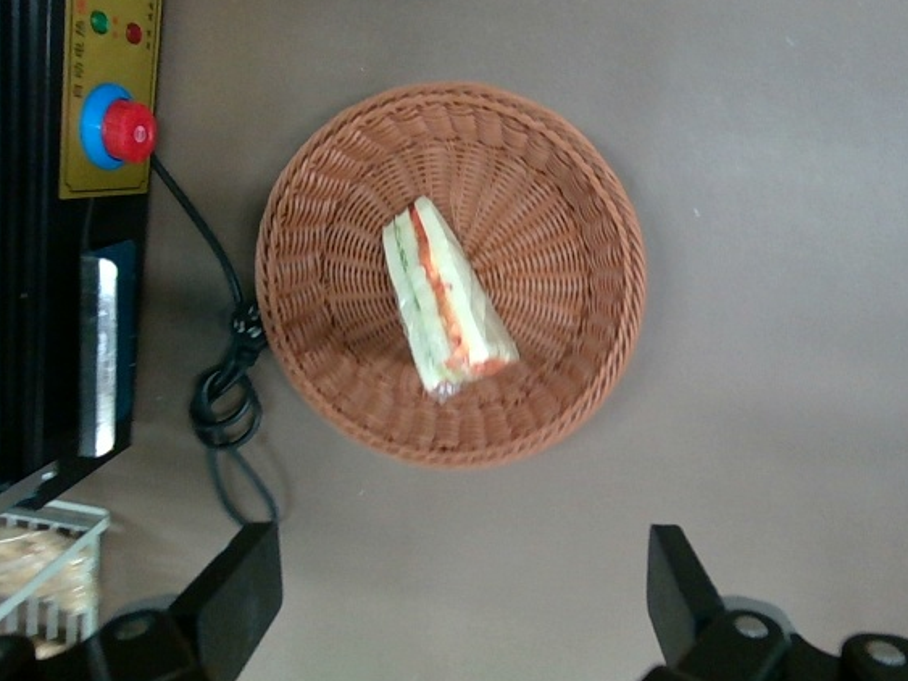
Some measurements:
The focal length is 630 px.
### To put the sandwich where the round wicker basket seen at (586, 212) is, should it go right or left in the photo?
right

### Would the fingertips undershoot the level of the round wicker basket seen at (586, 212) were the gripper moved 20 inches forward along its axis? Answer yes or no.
No.

